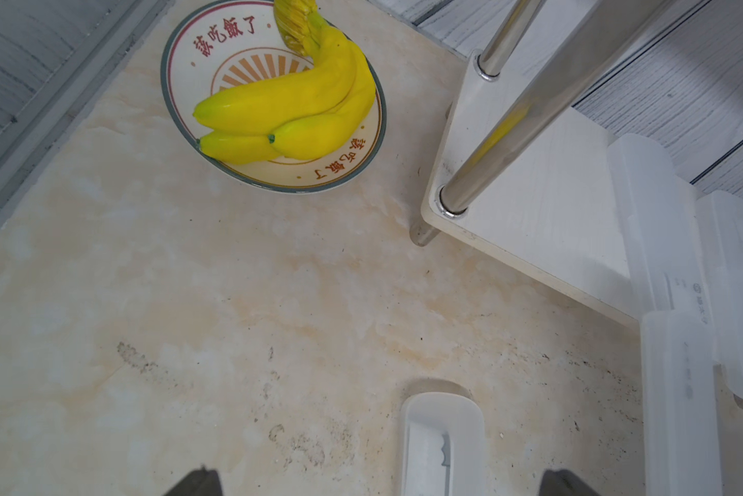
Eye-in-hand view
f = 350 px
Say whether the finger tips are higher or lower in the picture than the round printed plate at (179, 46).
lower
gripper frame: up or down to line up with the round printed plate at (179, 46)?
up
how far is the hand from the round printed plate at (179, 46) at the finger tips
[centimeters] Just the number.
35.8
